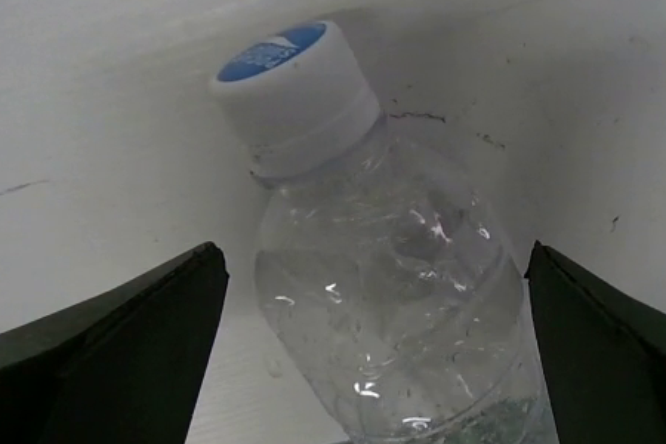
The gripper tips — how far from the white cap?
(A) 0.012 meters
(B) 0.046 meters
(C) 0.006 meters
(D) 0.024 meters
B
How far would my fingertips travel in a straight line to get to the small label?
(A) 0.026 meters
(B) 0.057 meters
B
